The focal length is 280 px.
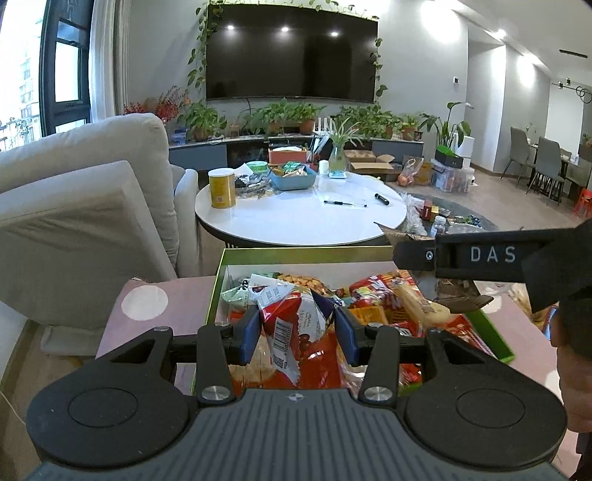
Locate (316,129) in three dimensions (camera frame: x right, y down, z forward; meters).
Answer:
(0.176, -1.120, 2.418)

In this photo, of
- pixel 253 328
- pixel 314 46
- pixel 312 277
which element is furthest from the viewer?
pixel 314 46

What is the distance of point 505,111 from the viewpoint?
2.898 meters

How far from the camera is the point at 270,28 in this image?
1.831 m

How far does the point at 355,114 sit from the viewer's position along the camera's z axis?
2.389 meters

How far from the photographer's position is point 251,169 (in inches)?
45.56

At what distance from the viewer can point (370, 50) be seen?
2136 millimetres

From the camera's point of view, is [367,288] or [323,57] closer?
[367,288]

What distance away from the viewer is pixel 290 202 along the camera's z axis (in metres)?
0.939

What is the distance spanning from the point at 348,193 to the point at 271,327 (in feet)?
3.121

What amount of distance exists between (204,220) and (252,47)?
196.3 cm

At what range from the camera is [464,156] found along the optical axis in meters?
2.585

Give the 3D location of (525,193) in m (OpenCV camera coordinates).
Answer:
(3.410, -0.832, 3.031)

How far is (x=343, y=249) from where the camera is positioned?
0.355m

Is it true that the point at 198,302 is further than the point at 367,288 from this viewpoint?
Yes

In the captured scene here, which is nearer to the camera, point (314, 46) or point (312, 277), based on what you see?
point (312, 277)

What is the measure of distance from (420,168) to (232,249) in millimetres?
2615

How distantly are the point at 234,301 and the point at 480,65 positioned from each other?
4714 mm

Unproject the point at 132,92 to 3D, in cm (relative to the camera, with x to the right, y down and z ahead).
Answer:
(-141.5, -134.8, 178.7)

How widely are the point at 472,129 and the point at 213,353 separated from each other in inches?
184.30

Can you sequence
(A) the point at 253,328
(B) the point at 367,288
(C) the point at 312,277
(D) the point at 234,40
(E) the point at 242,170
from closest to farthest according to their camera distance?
(A) the point at 253,328 < (B) the point at 367,288 < (C) the point at 312,277 < (E) the point at 242,170 < (D) the point at 234,40

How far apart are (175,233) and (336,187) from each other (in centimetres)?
67.6

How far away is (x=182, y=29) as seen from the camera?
1.637m
